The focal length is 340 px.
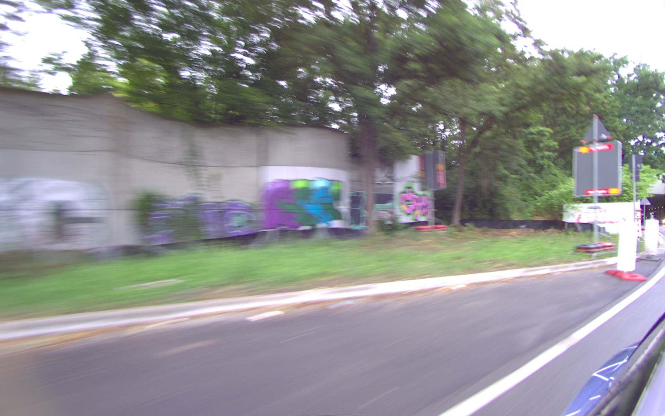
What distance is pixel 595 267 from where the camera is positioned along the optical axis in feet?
29.3

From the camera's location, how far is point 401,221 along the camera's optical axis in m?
19.7

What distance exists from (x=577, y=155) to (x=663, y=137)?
5197 cm

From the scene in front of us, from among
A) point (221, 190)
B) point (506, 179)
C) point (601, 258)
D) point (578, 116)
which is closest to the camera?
point (601, 258)

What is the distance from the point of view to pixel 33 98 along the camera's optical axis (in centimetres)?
901

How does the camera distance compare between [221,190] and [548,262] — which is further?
[221,190]

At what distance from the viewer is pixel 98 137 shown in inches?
360

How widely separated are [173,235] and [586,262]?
1223 centimetres

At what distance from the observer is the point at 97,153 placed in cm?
913

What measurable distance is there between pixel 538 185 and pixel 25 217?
1088 inches

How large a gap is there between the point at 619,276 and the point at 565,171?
76.1 feet

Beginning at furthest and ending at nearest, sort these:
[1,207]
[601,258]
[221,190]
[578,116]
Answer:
[578,116]
[221,190]
[601,258]
[1,207]

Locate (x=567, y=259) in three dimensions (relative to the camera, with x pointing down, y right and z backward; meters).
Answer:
(1.39, 6.24, -8.95)

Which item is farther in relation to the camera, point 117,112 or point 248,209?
point 248,209

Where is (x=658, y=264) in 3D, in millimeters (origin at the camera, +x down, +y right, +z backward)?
(1627, 9201, -9579)

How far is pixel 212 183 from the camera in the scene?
1239 cm

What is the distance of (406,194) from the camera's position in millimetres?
19778

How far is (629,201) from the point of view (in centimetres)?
1929

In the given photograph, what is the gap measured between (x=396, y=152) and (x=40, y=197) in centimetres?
1568

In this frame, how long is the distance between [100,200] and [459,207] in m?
16.7

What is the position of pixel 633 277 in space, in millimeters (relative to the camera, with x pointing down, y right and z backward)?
(1564, 6729, -7574)

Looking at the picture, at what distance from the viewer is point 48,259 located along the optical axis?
5.99m

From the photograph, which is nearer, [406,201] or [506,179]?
[406,201]
